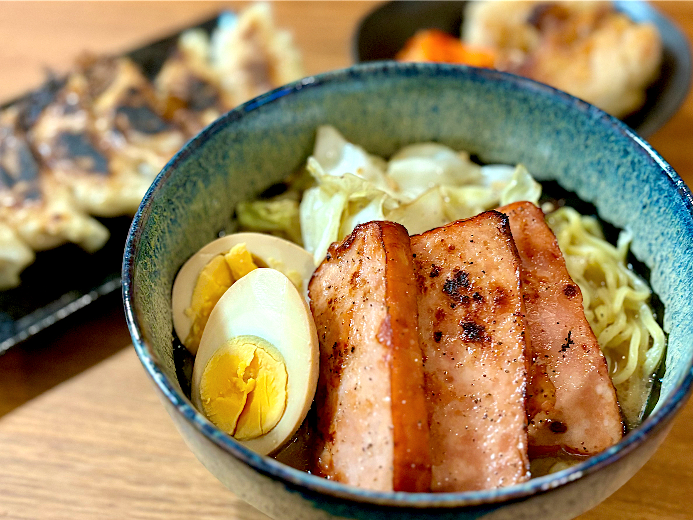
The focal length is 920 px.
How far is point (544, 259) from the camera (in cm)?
28.5
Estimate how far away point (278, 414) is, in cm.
26.2
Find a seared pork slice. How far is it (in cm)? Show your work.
Location: (473, 352)
Opposite edges: (467, 219), (480, 487)
Apparent size = √((480 − 467)² + (487 − 219)²) = 268 px
True size ≈ 7.5 cm
Distance from the camera = focal length × true size ÷ apparent size = 920 × 7.5 ÷ 268 = 25.7 cm
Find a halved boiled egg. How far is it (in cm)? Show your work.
Location: (257, 361)
Opposite edges: (250, 447), (265, 268)
Apparent size = √((265 − 250)² + (447 − 268)²) = 180 px
True size ≈ 5.2 cm
Distance from the camera = focal length × true size ÷ apparent size = 920 × 5.2 ÷ 180 = 26.6 cm
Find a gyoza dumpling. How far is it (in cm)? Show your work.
Location: (106, 136)
Opposite edges: (99, 59), (113, 215)
Apparent size = √((113 − 99)² + (215 − 59)²) = 157 px
True size ≈ 7.3 cm
Distance from the camera = focal length × true size ÷ apparent size = 920 × 7.3 ÷ 157 = 42.8 cm
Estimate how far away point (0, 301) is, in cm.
37.3
